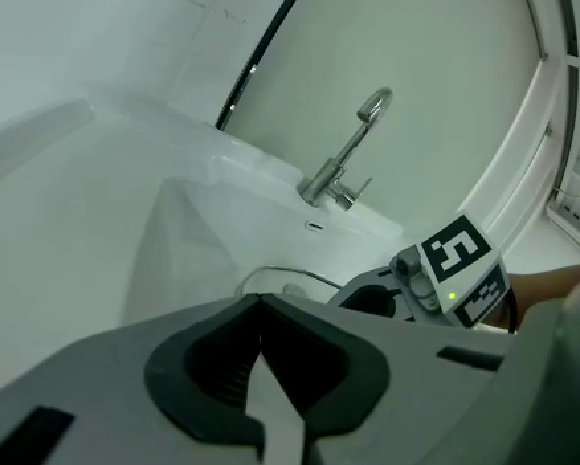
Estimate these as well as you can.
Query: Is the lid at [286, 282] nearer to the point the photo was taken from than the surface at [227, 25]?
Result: No
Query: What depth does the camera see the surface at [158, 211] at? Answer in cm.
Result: About 19.2 cm
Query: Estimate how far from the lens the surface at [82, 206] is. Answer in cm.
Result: About 11.4 cm
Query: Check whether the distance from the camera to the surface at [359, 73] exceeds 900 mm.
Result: No
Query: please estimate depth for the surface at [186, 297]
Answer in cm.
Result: About 25.3 cm
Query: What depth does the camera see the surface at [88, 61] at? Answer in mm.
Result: About 154 mm
